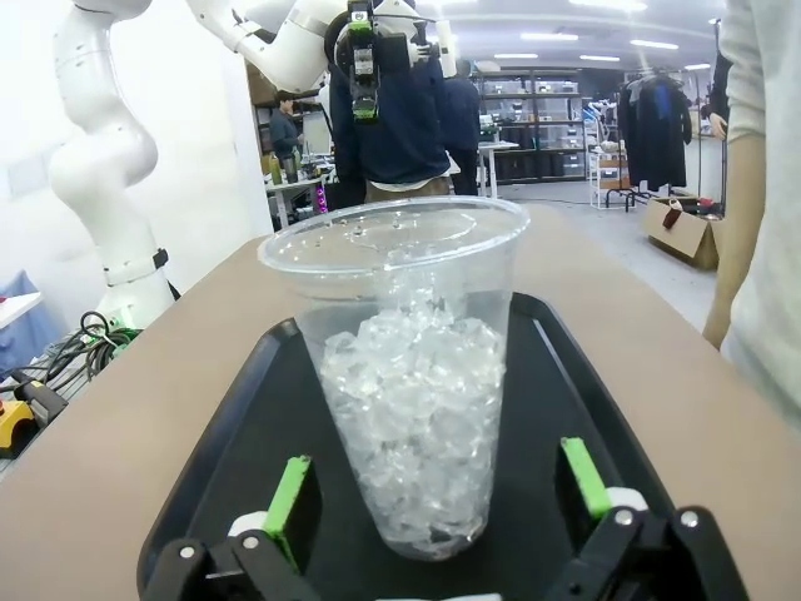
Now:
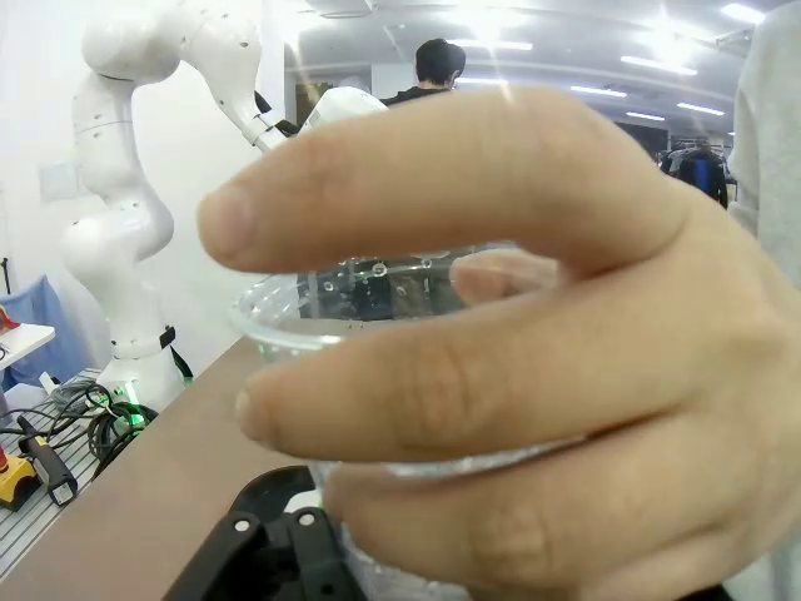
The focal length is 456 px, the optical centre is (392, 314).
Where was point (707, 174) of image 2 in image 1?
[668, 100]
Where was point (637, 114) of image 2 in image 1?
[591, 57]
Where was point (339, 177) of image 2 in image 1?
out of view
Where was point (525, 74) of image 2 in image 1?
[470, 25]
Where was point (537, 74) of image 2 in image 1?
[487, 25]
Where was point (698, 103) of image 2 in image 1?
[651, 38]
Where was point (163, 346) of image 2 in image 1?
[156, 266]
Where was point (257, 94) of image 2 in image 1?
[233, 11]
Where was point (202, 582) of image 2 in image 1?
on the gripper
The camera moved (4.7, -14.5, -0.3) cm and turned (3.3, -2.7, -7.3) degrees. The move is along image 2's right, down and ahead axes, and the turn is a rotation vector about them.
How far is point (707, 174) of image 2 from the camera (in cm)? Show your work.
Same point in image 1: (668, 100)
Lens distortion: too large to triangulate
Estimated depth ≈ 293.4 cm
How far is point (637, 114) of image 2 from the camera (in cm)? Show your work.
Same point in image 1: (591, 57)
Lens distortion: too large to triangulate
Estimated depth ≈ 493.8 cm
